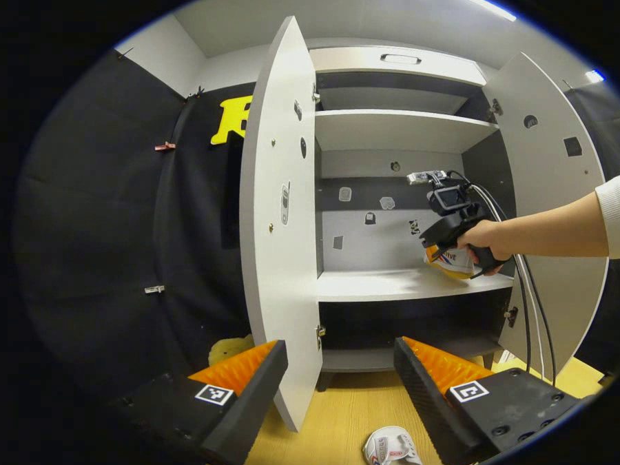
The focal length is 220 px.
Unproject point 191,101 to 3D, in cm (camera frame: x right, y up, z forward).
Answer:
(-71.7, 85.2, 92.1)

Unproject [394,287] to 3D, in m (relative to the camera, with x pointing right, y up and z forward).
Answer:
(0.182, -0.137, 0.441)

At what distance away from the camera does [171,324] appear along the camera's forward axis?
0.756 metres

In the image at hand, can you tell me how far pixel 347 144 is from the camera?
2.039 feet

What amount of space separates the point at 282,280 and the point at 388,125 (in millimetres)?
490

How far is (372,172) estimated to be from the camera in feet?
2.196

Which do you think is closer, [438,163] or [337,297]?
[337,297]

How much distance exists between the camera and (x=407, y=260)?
663mm

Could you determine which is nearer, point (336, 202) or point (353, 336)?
point (353, 336)

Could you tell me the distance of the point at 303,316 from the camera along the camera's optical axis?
0.318m

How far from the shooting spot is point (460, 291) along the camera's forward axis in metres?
0.362

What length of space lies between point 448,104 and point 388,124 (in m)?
0.315

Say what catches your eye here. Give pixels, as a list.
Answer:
- wooden floor [344,422]

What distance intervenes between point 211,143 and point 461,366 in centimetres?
116.1

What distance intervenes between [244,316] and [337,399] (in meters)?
0.574

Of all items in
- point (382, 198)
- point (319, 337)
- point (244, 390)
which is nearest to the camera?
point (244, 390)

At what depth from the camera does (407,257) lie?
26.10 inches

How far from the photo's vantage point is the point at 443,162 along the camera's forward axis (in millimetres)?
619
